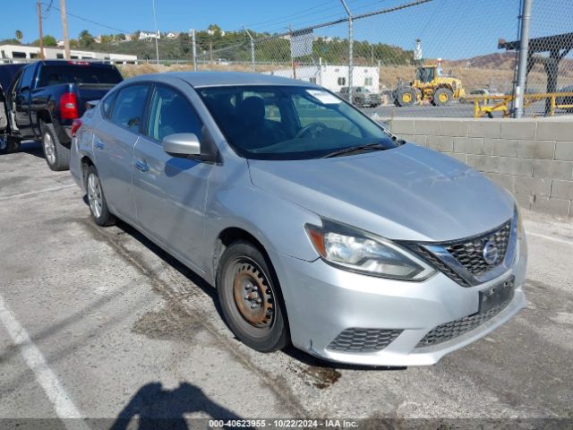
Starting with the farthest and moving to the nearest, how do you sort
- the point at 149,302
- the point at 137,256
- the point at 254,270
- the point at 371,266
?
1. the point at 137,256
2. the point at 149,302
3. the point at 254,270
4. the point at 371,266

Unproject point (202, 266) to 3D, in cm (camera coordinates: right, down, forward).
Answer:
(-58, 36, 332)

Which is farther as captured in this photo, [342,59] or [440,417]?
[342,59]

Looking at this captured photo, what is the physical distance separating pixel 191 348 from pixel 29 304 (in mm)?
1514

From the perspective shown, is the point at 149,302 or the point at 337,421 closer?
the point at 337,421

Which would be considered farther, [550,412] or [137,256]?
[137,256]

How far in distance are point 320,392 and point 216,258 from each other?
1073 mm

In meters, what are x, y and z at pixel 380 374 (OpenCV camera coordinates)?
(0.55, 0.93, 2.79)

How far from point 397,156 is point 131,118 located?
2445 mm

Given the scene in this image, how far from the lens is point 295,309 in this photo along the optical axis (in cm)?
250

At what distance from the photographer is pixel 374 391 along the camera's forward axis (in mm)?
2646

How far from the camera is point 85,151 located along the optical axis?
5.22 metres

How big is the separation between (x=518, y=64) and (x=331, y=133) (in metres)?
3.72

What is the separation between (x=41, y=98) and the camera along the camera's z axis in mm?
8562

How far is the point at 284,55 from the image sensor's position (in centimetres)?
1043

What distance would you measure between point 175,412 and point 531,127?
516 cm

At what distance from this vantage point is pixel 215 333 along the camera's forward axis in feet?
10.6

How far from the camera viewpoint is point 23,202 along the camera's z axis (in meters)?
6.75

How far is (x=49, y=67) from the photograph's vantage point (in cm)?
934

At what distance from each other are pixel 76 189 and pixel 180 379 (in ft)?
18.3

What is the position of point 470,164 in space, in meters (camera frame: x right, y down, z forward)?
(2.46, -0.68, 6.42)

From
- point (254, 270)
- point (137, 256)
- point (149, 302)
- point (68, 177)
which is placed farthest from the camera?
point (68, 177)

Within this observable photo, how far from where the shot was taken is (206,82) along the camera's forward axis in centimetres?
373
